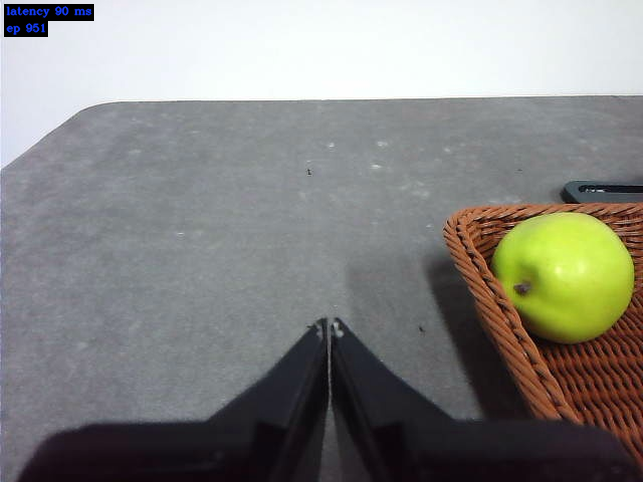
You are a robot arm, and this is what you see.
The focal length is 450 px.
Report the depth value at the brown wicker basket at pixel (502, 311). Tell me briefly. Around 8.7 inches.
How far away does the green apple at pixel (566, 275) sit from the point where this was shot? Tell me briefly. About 9.1 inches from the camera.
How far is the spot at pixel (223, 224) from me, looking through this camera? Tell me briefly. Approximately 16.2 inches.
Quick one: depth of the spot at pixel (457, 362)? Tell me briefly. Depth: 10.9 inches.
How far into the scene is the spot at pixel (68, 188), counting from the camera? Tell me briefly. Close to 18.6 inches.
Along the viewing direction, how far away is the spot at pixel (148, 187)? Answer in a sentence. The camera is 18.6 inches from the spot at pixel (148, 187).
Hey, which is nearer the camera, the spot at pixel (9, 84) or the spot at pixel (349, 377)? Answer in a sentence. The spot at pixel (349, 377) is closer.
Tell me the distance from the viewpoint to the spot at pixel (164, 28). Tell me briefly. Roughly 26.3 inches from the viewpoint.
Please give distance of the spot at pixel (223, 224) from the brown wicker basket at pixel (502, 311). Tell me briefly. About 10.4 inches.
